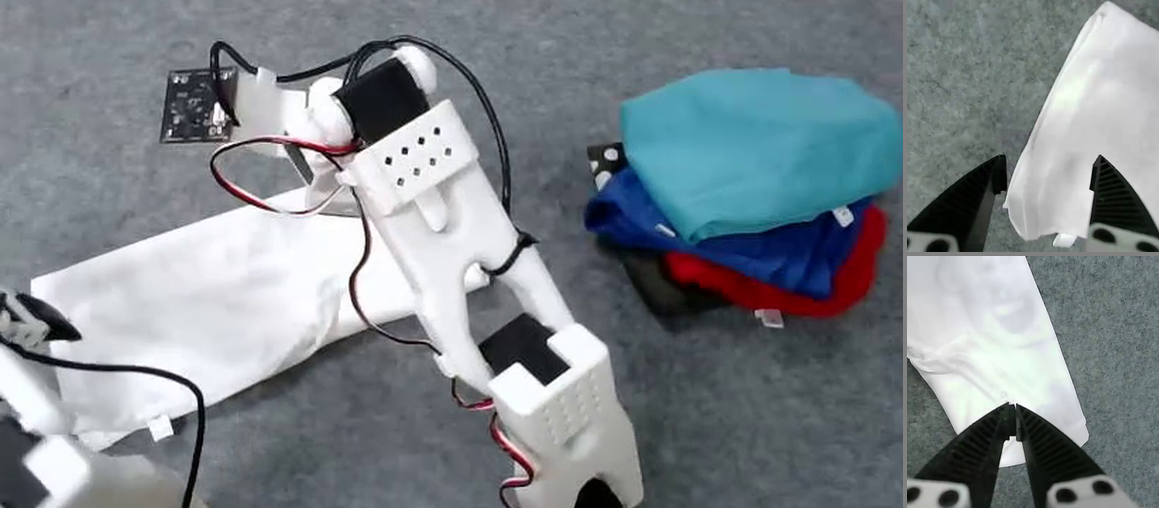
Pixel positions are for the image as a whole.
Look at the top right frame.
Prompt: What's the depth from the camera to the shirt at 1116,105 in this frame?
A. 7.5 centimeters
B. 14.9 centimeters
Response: B

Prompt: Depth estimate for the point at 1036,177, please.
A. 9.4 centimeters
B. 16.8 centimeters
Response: B

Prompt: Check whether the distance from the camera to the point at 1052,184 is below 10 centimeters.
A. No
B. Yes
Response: A

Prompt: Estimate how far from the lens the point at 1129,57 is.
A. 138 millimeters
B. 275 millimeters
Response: A

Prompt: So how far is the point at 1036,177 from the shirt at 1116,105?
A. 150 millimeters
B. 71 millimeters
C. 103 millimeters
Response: B

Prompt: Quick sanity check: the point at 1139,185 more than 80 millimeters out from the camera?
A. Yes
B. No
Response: A

